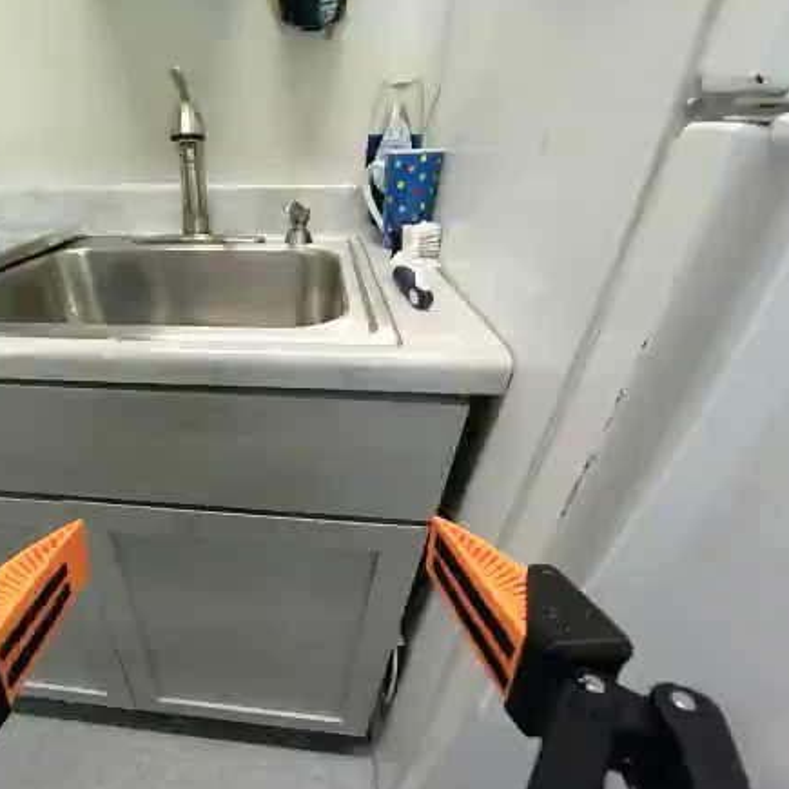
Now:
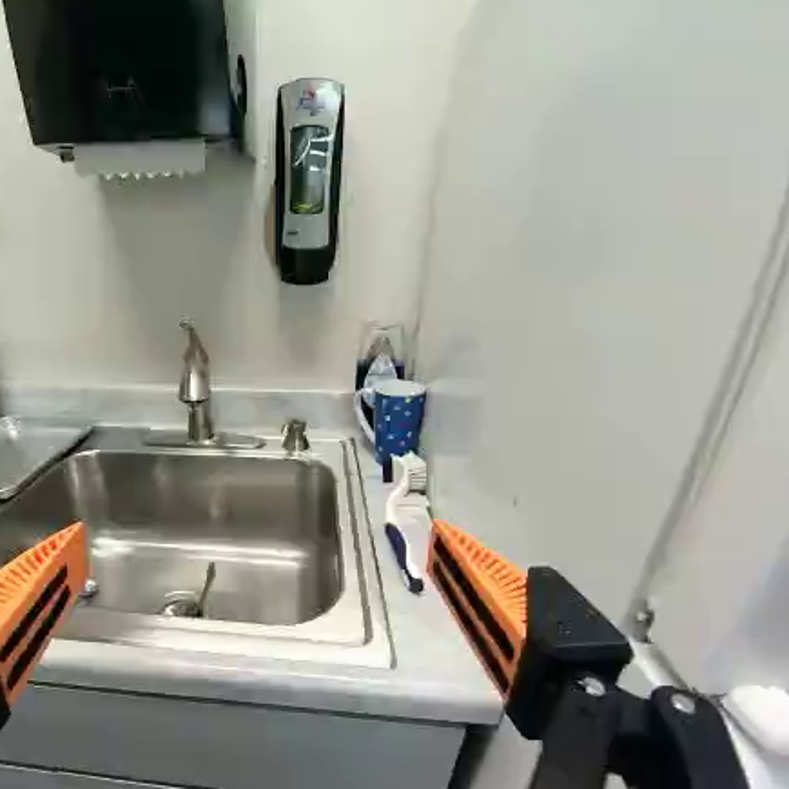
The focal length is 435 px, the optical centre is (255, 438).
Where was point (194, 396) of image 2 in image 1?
[187, 129]
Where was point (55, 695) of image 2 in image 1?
[50, 397]
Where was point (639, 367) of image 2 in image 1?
out of view
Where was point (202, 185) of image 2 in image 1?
out of view
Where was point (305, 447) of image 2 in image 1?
[308, 241]
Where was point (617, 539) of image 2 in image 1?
[665, 32]
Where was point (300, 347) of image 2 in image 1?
[303, 129]
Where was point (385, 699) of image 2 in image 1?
[389, 371]
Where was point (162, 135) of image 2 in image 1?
out of view
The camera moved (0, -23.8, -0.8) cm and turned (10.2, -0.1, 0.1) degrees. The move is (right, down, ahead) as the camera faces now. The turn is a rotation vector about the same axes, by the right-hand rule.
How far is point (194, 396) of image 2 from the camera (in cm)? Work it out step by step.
Same point in image 1: (187, 129)
Lens distortion: small
Without the rotation = (187, 129) rotated by (-10.2, 0.1, -0.1) degrees = (194, 234)
Disparity in y = 234 - 396 = -162 px
Pixels from centre = 234 - 438 = -204 px
Depth = (focal length * move down - pixels from centre * move ahead) / disparity = (435 * (-23.8) - (-204) * (-0.8)) / (-162) = (-10353 - 163.2) / (-162) = -10516.2 / (-162) = 64.9 cm
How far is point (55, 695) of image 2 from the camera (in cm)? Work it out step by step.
Same point in image 1: (50, 397)
Lens distortion: small
Without the rotation = (50, 397) rotated by (-10.2, 0.1, -0.1) degrees = (51, 475)
Disparity in y = 475 - 695 = -220 px
Pixels from centre = 475 - 438 = 37 px
Depth = (focal length * move down - pixels from centre * move ahead) / disparity = (435 * (-23.8) - 37 * (-0.8)) / (-220) = (-10353 - (-29.6)) / (-220) = -10323.4 / (-220) = 46.9 cm
